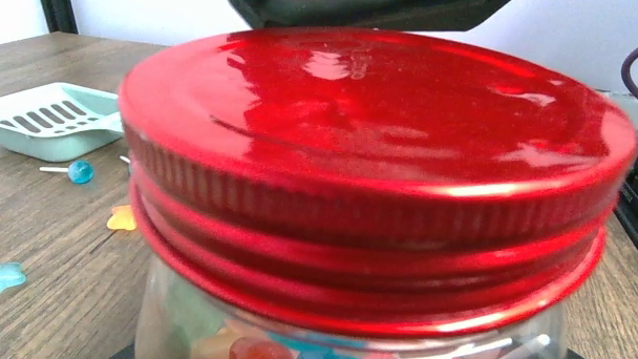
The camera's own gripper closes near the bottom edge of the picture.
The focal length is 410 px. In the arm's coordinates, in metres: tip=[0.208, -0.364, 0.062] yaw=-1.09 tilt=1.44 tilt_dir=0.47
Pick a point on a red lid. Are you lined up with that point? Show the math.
Red lid: pixel (358, 183)
Spot straight below the gripper: (342, 347)
Error right in the picture ~ -0.005 m, after correcting for the viewing angle (in raw pixels, the point is right of the landing spot)
Error up in the picture ~ -0.029 m, after correcting for the viewing angle (in raw pixels, the point is above the landing spot)
Picture right, in the arm's axes = (cos(yaw), sin(yaw)) = (cos(-1.09), sin(-1.09)) = (0.462, -0.887)
Picture up, in the arm's axes = (-sin(yaw), cos(yaw)) = (0.887, 0.462)
Move = error right * picture right + error up * picture up = -0.005 * (0.462, -0.887) + (-0.029) * (0.887, 0.462) = (-0.028, -0.009) m
Goal = tip + move = (0.208, -0.364) + (-0.028, -0.009) = (0.180, -0.373) m
Distance to move = sqrt((-0.028)**2 + (-0.009)**2) = 0.029 m
Lined up (within 0.02 m)? 0.029 >= 0.02, so no
